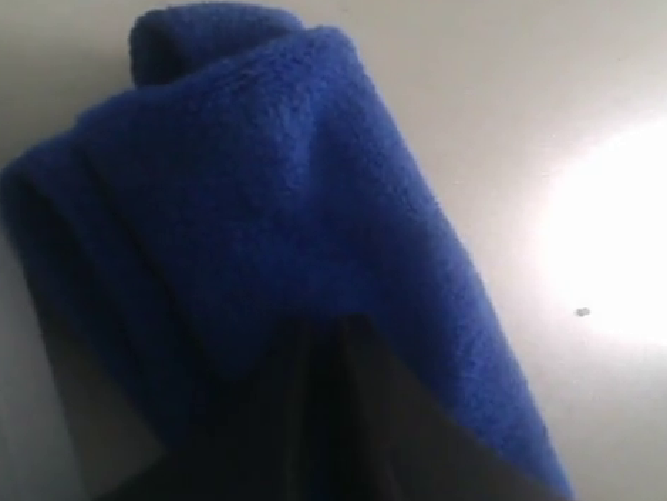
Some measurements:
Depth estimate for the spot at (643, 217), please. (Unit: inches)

12.5

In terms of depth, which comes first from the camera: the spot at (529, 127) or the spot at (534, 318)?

spot at (534, 318)

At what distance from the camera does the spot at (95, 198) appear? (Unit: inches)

4.8

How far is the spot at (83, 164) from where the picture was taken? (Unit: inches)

4.7

